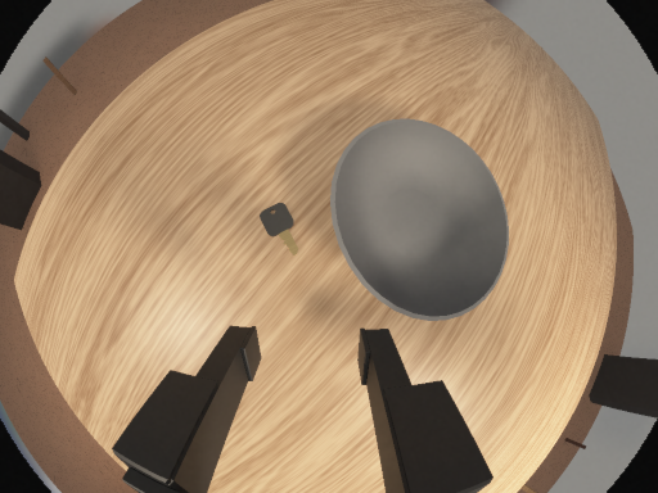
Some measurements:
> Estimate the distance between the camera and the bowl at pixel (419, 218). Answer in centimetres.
18.5
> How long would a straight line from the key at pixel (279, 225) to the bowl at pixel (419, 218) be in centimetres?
11.6
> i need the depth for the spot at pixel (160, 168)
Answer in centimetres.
16.9
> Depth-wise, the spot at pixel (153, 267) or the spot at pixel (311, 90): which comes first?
spot at pixel (153, 267)
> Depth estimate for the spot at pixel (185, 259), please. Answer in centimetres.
16.2
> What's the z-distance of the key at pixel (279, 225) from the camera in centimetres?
17.2
